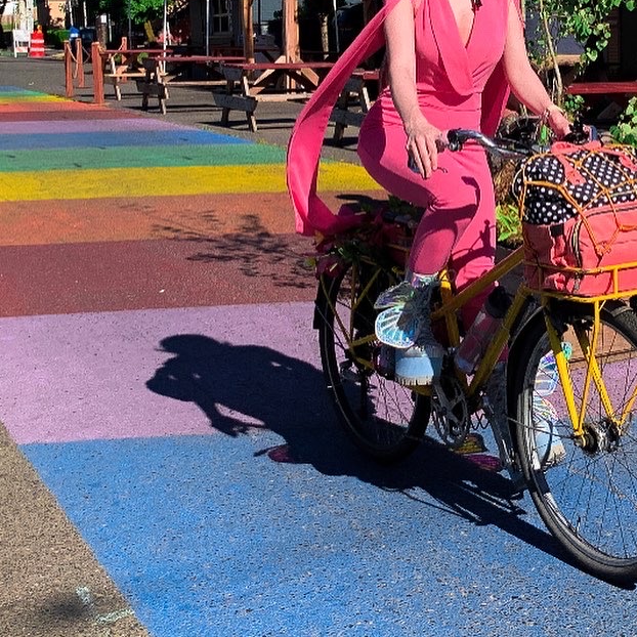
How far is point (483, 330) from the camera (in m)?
3.94
